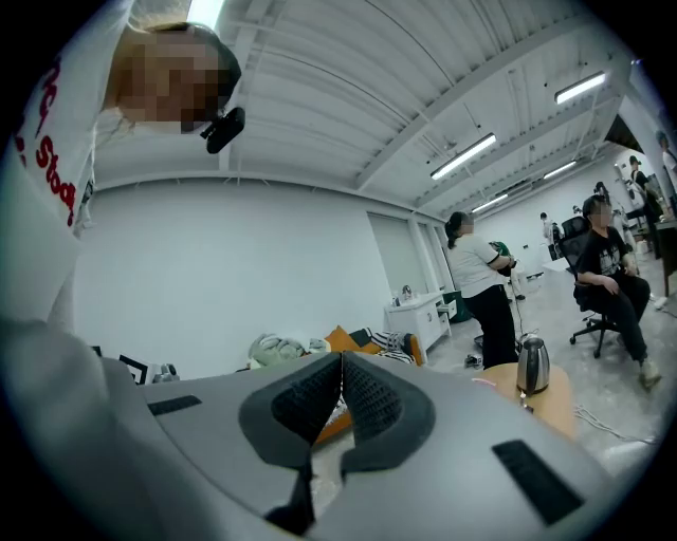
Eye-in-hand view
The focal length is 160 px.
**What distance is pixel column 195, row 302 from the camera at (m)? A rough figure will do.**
1.16 m

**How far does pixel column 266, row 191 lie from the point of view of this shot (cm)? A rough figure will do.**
184 cm

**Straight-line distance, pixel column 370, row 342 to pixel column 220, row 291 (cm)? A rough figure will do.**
175 cm

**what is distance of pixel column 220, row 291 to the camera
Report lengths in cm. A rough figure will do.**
132 cm

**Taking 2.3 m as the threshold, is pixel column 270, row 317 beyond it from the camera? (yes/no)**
no

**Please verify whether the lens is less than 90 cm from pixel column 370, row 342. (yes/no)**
no

